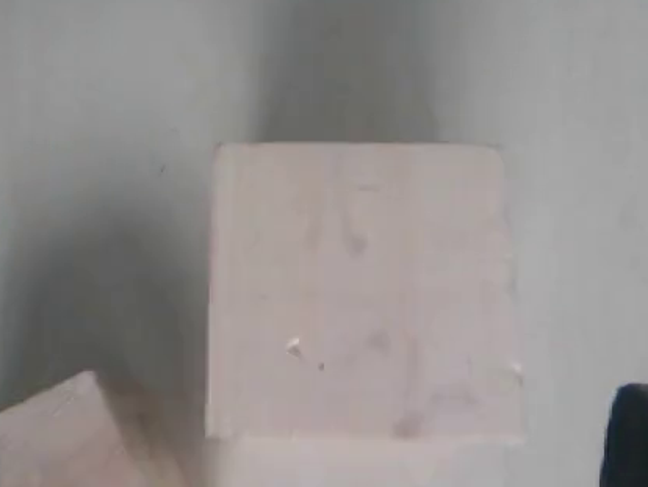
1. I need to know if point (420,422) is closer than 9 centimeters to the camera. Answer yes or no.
no
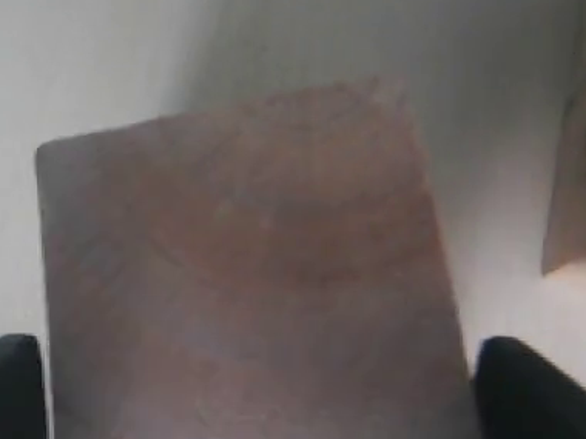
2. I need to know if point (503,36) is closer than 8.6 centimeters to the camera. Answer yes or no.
no
